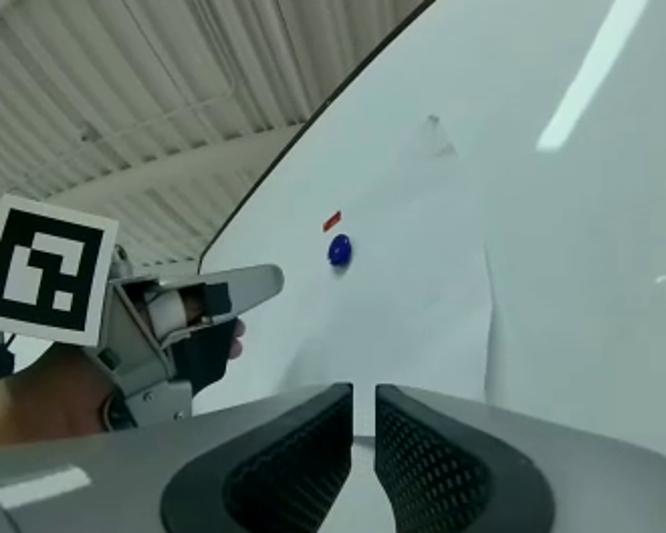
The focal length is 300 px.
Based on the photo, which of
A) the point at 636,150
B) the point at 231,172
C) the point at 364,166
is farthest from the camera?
the point at 231,172

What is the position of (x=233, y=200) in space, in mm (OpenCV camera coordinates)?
(-851, -545, 2502)

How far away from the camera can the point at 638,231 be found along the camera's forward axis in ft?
0.312

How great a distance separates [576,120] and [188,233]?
3.230m

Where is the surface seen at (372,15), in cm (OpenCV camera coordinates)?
(16.7, -120.7, 118.1)

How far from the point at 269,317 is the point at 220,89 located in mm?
1699

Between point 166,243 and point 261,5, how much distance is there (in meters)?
2.603

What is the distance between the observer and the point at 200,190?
7.761 feet

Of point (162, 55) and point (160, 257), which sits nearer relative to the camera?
point (162, 55)

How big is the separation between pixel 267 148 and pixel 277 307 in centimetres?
173.7

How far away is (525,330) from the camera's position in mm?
133

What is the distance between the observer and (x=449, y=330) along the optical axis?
0.170 meters

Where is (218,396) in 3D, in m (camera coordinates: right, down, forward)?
(-0.179, 0.204, 0.455)

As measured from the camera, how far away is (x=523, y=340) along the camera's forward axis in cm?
13.2

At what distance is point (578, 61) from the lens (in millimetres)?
124

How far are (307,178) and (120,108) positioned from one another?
6.575 feet

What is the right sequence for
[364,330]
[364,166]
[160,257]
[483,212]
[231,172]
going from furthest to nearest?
[160,257] → [231,172] → [364,166] → [364,330] → [483,212]

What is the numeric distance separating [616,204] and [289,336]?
29.5 cm

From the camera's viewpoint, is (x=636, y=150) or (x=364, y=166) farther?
(x=364, y=166)

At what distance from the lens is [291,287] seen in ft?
1.122

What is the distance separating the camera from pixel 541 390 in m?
0.119

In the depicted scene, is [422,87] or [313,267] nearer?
[422,87]

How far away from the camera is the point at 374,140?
0.281m
